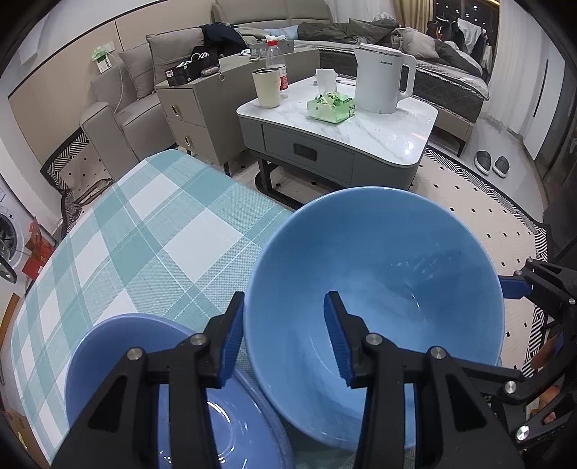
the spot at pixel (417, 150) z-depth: 461 mm
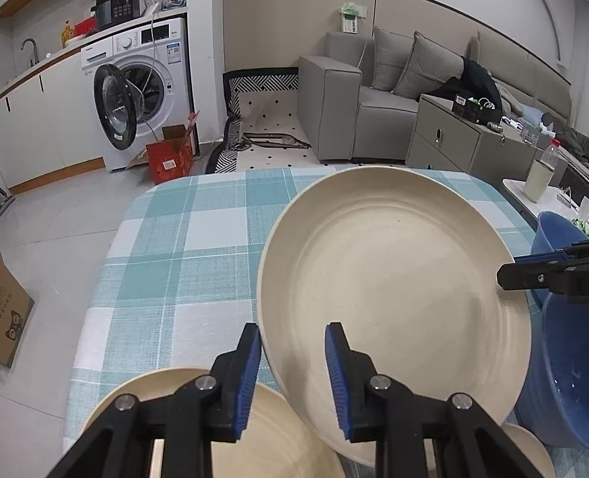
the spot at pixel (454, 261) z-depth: 173 mm
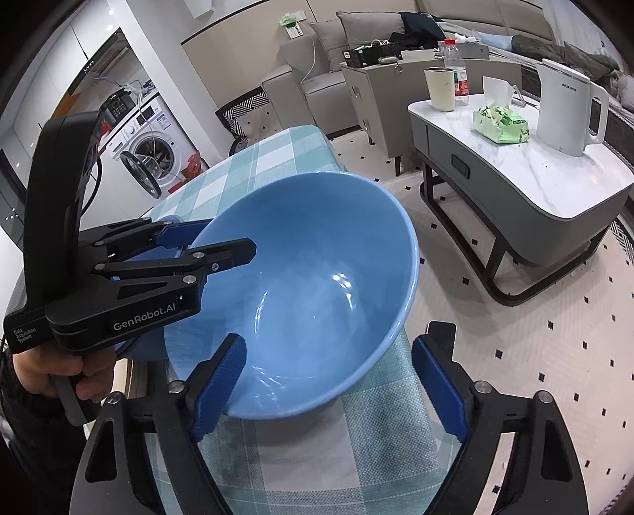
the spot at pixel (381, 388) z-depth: 157 mm
